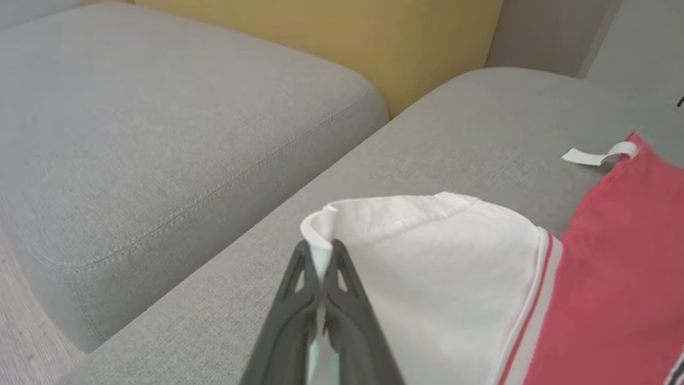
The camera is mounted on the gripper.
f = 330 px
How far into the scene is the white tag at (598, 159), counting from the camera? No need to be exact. Looks like 33 centimeters.
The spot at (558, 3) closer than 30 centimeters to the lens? no
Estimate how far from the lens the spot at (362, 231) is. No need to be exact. It's 13 centimeters away.
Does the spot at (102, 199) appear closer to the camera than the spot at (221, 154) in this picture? yes
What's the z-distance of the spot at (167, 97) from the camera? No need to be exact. That's 47 centimeters.
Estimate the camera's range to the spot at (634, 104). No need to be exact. About 43 centimeters from the camera.
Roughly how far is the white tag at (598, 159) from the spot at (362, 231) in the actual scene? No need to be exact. Looks like 31 centimeters.
